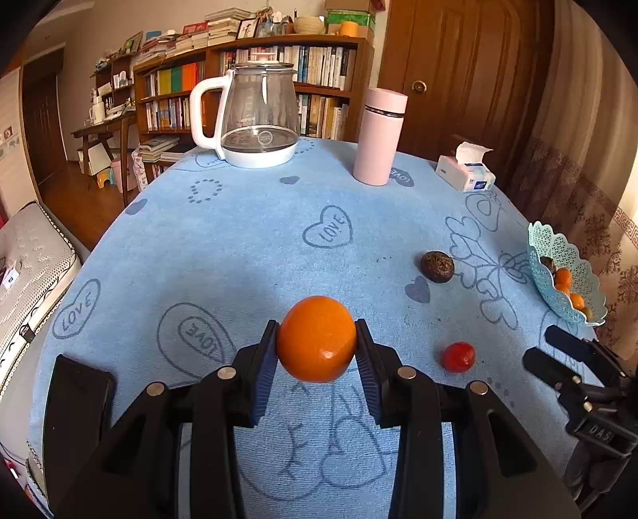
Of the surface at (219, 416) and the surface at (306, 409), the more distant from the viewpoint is the surface at (306, 409).
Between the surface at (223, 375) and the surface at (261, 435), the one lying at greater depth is the surface at (261, 435).
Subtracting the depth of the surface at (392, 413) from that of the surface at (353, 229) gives 9 inches.
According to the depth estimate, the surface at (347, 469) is 5 inches from the camera.
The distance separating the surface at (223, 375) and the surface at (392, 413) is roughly 2 inches.
